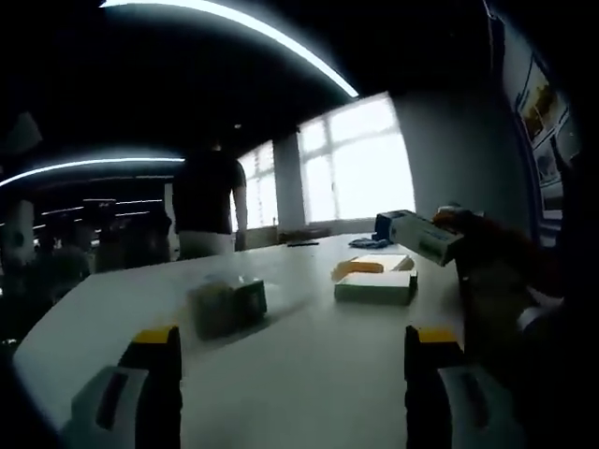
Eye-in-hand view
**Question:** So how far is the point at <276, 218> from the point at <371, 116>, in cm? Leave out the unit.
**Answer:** 257.8

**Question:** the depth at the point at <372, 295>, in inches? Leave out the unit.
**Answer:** 11.0

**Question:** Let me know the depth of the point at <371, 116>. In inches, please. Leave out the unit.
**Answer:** 92.3

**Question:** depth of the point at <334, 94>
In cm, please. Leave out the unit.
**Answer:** 265.6

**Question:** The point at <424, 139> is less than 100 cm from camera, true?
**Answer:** No

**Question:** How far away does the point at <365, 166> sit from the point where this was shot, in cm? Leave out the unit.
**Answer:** 257.0

